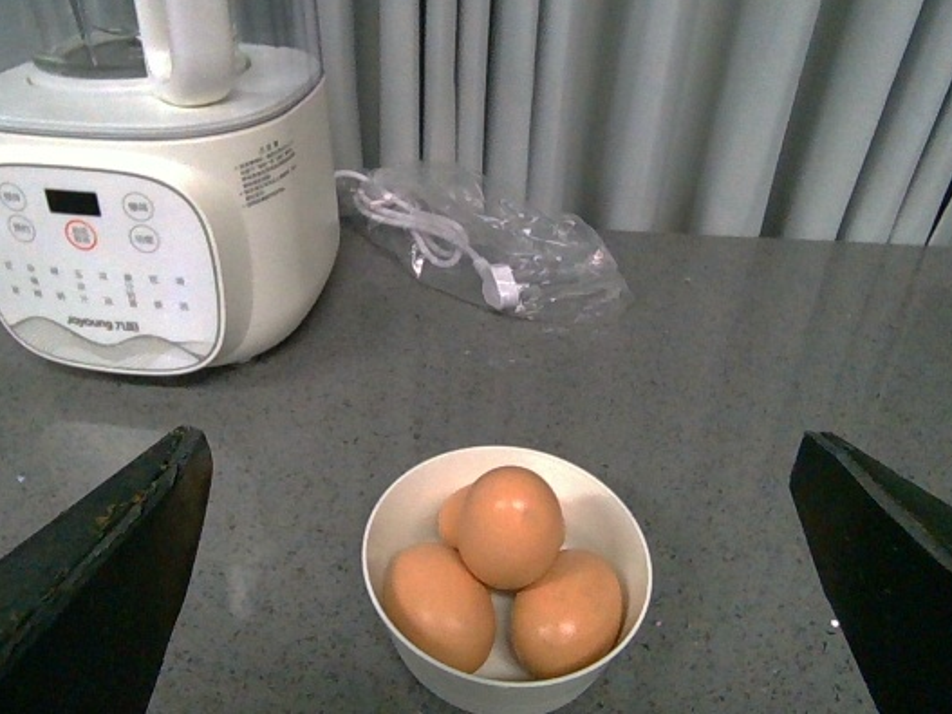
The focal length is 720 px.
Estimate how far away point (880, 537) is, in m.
0.082
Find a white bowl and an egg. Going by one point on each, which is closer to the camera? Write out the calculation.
White bowl: at (403, 519), depth ≈ 32.7 cm
Egg: at (439, 606), depth ≈ 28.2 cm
Comparison: 28.2 < 32.7
Answer: egg
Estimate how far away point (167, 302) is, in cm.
40.3
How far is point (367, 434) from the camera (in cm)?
42.2
